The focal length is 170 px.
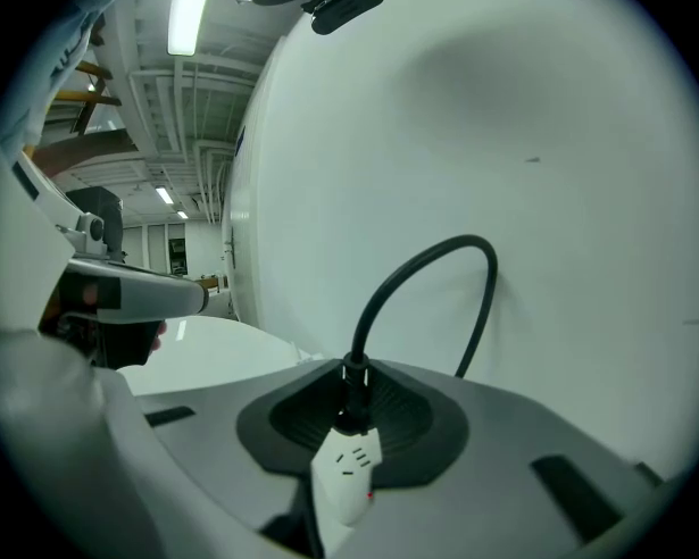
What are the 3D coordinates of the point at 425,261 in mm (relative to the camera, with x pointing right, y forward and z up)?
(43, 91, 10)

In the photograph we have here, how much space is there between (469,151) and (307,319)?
0.315m

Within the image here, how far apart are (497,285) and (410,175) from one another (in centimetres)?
11.3

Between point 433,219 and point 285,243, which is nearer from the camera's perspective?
point 433,219

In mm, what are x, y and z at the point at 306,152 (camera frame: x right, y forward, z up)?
(-84, 278, 241)

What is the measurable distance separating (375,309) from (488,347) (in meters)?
0.085

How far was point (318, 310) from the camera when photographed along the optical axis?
0.268 meters

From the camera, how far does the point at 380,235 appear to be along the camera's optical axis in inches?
6.44

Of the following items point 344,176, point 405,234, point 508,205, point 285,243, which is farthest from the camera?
point 285,243

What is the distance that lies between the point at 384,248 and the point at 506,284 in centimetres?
10.5

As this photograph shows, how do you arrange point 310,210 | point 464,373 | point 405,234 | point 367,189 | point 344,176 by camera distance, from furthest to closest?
point 310,210, point 344,176, point 367,189, point 405,234, point 464,373

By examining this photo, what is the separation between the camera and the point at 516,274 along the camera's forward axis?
79 millimetres

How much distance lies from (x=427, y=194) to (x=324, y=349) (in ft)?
0.825

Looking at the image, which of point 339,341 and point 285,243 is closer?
point 339,341

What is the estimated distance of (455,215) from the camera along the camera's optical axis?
10.7 cm

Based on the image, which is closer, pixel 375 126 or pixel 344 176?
pixel 375 126

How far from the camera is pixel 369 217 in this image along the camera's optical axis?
173mm

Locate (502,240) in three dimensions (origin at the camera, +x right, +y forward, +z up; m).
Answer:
(0.096, 0.084, 0.024)

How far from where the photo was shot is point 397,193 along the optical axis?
5.67 inches

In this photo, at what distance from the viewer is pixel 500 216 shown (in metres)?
0.083

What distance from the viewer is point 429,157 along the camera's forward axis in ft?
0.379

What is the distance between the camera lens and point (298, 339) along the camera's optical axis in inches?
13.69

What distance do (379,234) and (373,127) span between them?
0.133m
